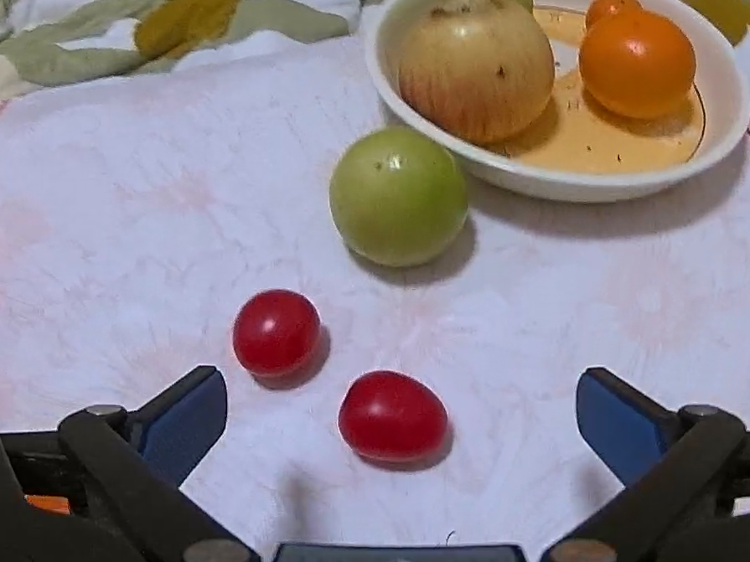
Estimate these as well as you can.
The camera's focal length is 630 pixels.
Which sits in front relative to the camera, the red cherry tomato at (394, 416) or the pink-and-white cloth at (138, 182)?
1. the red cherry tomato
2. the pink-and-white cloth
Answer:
1. the red cherry tomato
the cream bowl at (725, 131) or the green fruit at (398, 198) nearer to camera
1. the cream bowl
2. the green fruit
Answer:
2. the green fruit
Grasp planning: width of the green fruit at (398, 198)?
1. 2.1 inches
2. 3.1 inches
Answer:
1. 2.1 inches
